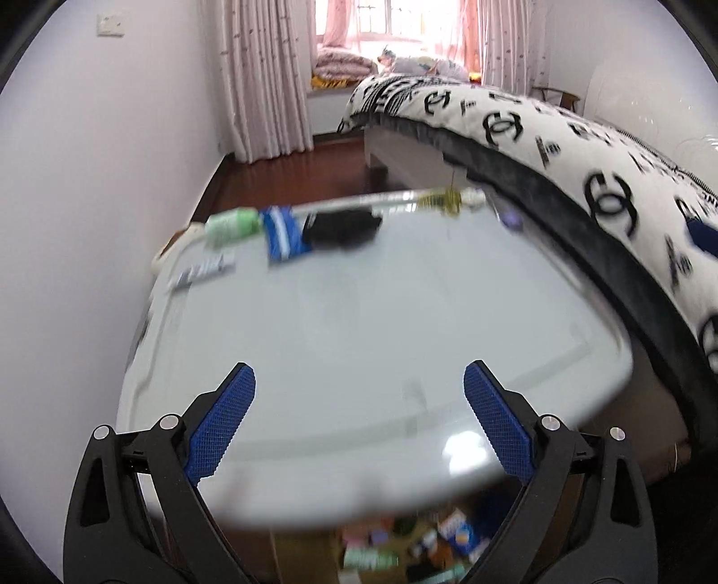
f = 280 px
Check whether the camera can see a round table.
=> no
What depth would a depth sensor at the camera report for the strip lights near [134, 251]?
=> I can't spot any strip lights.
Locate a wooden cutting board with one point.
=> I don't see any wooden cutting board in this image.
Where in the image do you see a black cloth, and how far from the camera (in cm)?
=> [343, 229], 37 cm
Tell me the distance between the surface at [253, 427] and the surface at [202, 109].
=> 183 cm
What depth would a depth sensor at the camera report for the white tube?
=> 35 cm
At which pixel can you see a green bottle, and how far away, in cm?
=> [231, 227], 39 cm
